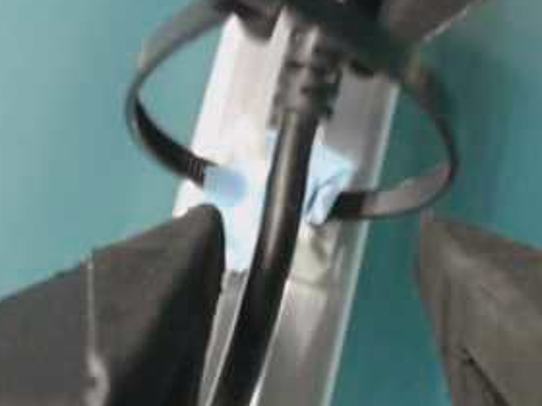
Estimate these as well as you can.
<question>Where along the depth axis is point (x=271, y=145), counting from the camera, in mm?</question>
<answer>187 millimetres</answer>
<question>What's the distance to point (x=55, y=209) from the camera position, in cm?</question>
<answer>21.4 centimetres</answer>
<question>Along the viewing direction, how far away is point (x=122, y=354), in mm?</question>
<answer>90 millimetres</answer>
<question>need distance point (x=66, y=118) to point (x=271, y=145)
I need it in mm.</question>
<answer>49 millimetres</answer>
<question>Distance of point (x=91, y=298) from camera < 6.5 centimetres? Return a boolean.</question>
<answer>false</answer>
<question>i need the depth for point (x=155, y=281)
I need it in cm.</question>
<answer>11.1 centimetres</answer>
